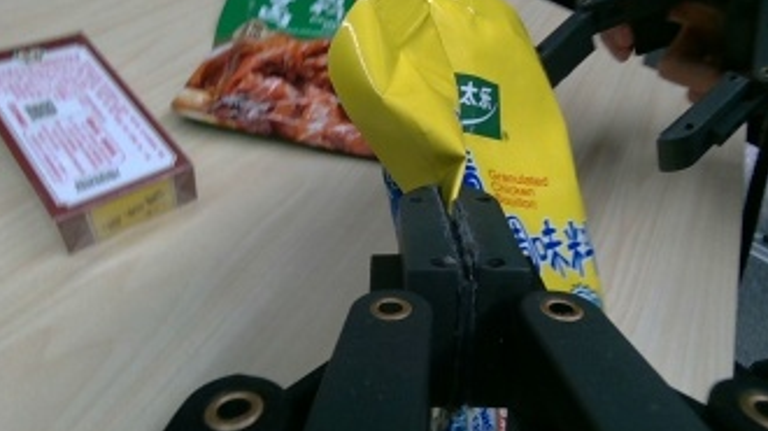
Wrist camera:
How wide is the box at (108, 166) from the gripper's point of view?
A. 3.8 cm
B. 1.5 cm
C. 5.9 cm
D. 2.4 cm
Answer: C. 5.9 cm
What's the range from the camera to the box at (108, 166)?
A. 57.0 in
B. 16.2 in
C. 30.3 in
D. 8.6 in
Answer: D. 8.6 in
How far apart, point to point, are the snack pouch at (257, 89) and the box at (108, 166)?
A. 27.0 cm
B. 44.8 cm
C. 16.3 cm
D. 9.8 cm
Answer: D. 9.8 cm
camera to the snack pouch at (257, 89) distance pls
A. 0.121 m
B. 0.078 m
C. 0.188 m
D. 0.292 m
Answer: D. 0.292 m
